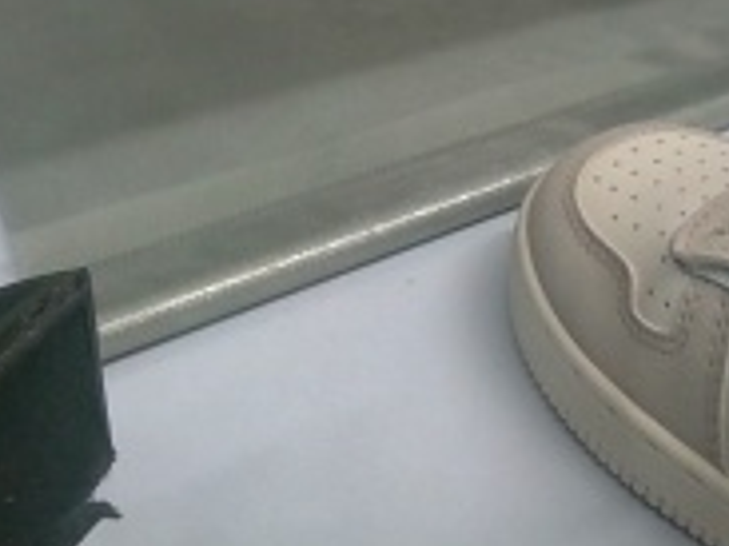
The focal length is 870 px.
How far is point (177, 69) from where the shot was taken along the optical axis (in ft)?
0.897

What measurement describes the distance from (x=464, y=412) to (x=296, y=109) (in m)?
0.118

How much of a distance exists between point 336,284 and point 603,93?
0.113m

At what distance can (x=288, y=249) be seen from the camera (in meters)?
0.205

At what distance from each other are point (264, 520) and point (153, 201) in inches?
3.83

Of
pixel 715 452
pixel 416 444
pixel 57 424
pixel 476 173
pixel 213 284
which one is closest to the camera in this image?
pixel 57 424

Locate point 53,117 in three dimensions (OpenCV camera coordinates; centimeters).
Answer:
(-8.7, -4.4, 25.4)

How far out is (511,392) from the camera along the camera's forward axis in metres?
0.177

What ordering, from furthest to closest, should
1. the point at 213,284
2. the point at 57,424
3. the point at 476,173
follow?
the point at 476,173 → the point at 213,284 → the point at 57,424

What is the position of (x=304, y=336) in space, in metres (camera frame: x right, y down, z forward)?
(-0.013, 0.014, 0.192)

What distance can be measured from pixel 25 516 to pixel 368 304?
0.416ft

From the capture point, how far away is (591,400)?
0.155 m

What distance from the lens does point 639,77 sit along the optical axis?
0.266 meters

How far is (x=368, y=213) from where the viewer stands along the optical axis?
0.214 m

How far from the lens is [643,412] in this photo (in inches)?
5.77

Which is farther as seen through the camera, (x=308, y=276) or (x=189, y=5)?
(x=189, y=5)

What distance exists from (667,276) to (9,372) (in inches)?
4.19

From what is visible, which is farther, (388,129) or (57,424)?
(388,129)

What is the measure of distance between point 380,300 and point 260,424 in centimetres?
4.3

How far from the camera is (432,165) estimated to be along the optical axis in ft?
0.759

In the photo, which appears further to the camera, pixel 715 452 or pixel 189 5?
pixel 189 5

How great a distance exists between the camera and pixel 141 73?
0.272m

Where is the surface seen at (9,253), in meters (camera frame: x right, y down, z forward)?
(-0.083, -0.005, 0.213)
